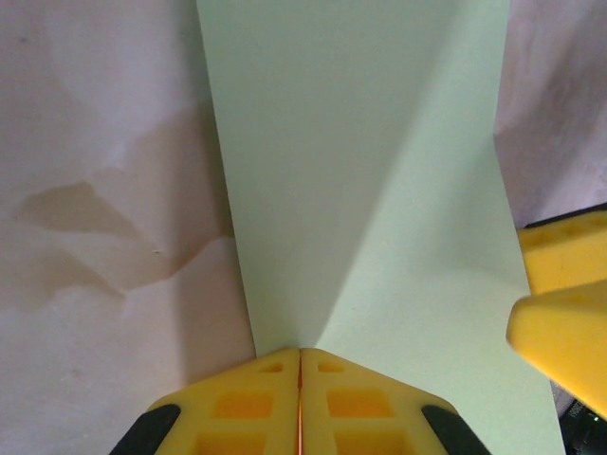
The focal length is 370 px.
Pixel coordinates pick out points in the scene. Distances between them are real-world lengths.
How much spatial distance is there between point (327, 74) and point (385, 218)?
4.1 cm

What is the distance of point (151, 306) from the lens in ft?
0.218

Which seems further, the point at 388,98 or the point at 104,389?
the point at 388,98

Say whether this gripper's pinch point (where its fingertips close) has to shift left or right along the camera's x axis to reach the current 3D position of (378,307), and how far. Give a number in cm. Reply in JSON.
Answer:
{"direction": "right", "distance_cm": 2.3}

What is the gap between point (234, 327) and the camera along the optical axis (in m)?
0.079

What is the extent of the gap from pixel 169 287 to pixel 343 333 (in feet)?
0.171

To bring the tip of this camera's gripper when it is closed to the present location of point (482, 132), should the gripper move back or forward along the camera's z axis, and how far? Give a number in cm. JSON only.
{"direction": "forward", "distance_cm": 2.4}

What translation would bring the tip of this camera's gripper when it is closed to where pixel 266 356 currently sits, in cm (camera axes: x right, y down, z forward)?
(-0.8, -0.6, -0.9)

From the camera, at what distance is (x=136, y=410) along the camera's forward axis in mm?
71

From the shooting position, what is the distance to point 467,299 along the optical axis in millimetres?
139

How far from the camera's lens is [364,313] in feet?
0.343

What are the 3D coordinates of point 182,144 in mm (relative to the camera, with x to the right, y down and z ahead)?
(-19, -14, 62)

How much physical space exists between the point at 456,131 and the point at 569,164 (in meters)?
0.103

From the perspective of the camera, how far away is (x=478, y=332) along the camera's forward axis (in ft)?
0.507

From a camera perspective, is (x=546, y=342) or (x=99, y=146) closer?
(x=99, y=146)

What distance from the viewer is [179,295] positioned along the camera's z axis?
69mm

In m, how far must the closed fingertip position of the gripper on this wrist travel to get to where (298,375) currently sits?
0.019

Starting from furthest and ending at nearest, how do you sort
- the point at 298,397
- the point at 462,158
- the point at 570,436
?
the point at 570,436 → the point at 462,158 → the point at 298,397

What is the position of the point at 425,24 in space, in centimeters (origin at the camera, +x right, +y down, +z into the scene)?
(3.1, -4.9, 8.8)

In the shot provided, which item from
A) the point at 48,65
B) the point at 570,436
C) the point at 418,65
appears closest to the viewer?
the point at 48,65

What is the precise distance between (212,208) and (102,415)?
43 millimetres

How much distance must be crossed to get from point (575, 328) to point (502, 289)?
0.057m

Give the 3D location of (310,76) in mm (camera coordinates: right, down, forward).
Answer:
(3, -30, 73)

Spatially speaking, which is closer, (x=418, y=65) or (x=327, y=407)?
(x=327, y=407)

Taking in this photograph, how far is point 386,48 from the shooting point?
8.3 cm

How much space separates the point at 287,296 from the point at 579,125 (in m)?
0.166

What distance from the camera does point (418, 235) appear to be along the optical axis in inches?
4.34
